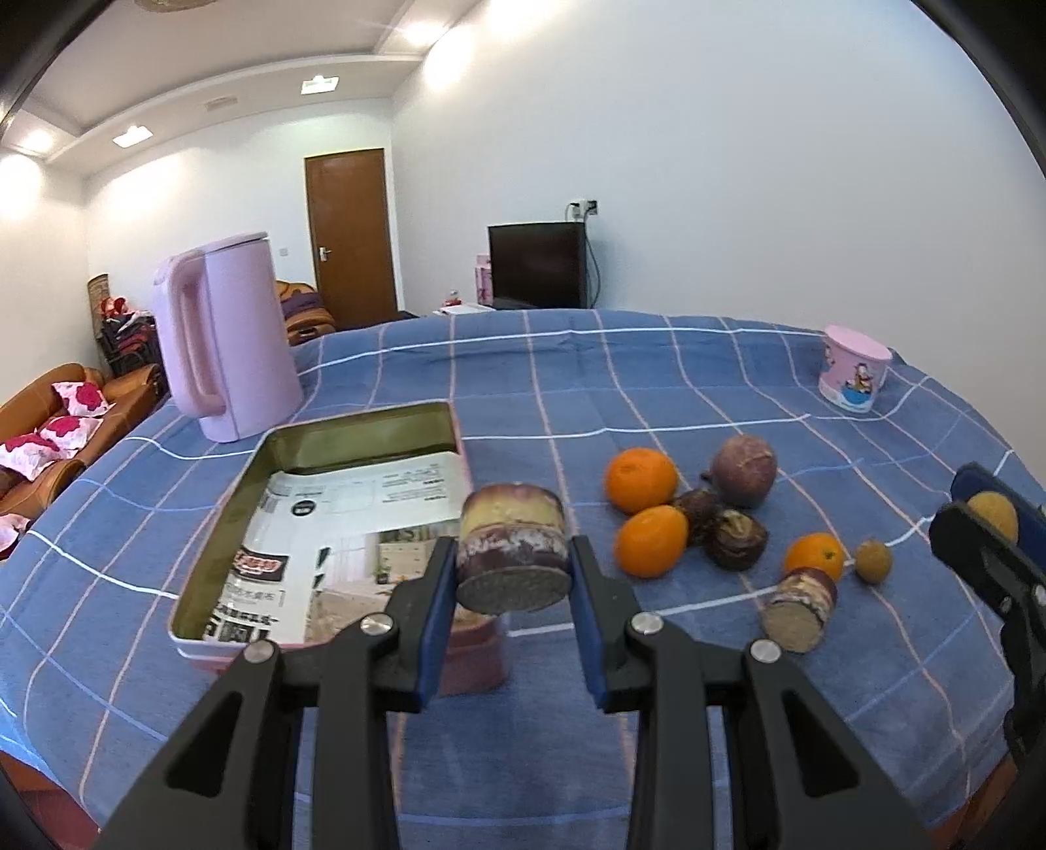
**Question:** Does the loose fruits lie farther from the camera than the purple cut fruit chunk, or closer to it?
A) closer B) farther
**Answer:** B

**Question:** width of the purple cut fruit chunk more than 7 centimeters?
A) Yes B) No
**Answer:** B

**Question:** Getting the loose fruits to the purple cut fruit chunk means moving it which way on screen, right or left?
A) left B) right
**Answer:** A

